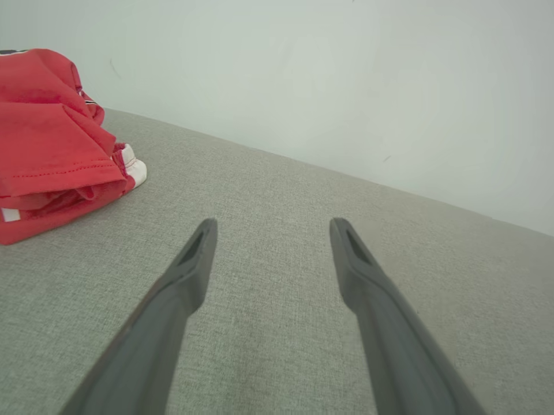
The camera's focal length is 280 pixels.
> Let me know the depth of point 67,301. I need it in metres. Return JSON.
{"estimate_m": 0.172}
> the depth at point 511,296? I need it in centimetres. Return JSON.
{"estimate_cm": 29.8}
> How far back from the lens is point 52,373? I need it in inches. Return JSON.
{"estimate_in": 5.6}
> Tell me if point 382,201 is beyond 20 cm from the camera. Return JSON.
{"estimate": true}
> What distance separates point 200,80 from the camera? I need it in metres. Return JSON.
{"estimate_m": 0.552}
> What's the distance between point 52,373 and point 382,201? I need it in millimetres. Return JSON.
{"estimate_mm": 392}
